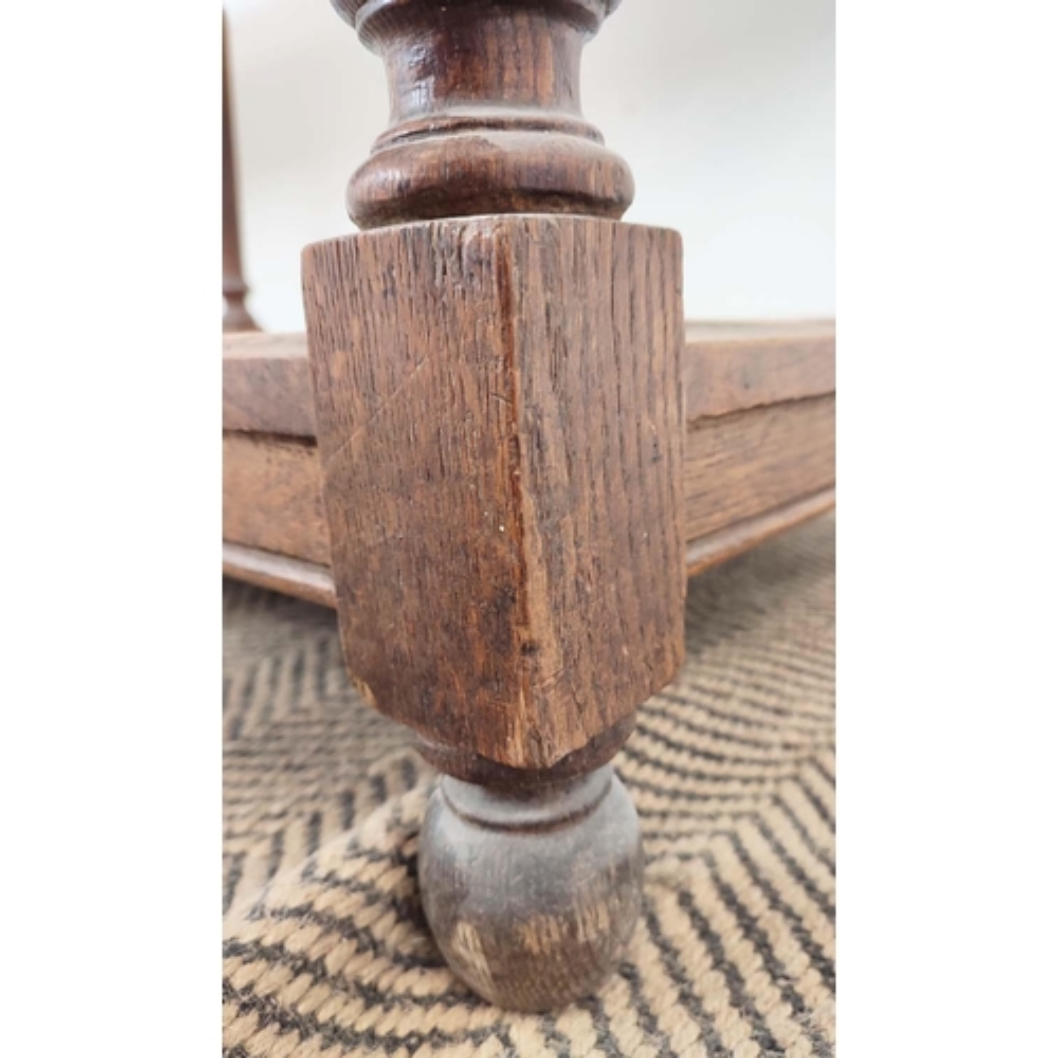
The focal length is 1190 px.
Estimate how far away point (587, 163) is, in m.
0.220
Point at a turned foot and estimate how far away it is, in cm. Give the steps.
Pixel: (532, 885)
Endpoints: (517, 1008), (549, 783)
Size in the image = √((549 - 517)² + (1008 - 783)²) = 227 px
True size ≈ 4.9 cm
Distance = focal length · true size / size in the image = 1190 · 4.9 / 227 = 25.7 cm
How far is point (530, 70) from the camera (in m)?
0.223
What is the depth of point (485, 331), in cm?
21.0
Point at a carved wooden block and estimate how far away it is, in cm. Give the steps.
Pixel: (502, 475)
Endpoints: (485, 216), (523, 767)
Size in the image = √((523 - 485)² + (767 - 216)²) = 552 px
True size ≈ 10.4 cm
Distance = focal length · true size / size in the image = 1190 · 10.4 / 552 = 22.4 cm
